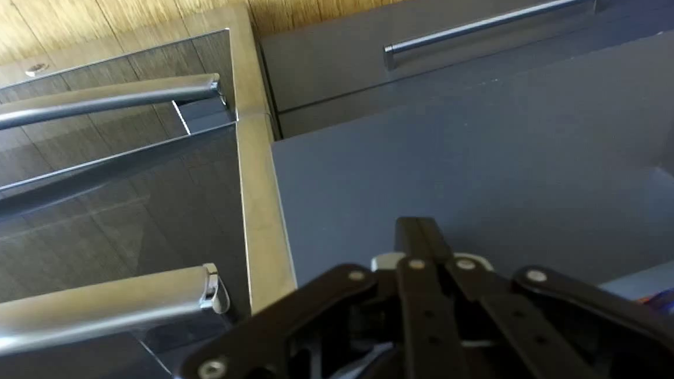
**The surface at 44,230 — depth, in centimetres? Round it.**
41 cm from the camera.

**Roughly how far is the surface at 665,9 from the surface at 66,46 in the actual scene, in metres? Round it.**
Approximately 0.98 m.

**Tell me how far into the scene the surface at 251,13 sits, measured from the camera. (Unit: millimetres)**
823 mm, roughly.

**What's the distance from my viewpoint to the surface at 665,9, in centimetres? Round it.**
61 cm or so.

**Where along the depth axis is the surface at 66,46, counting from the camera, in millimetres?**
Somewhere near 787 mm.

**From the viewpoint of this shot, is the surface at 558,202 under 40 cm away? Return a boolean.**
True

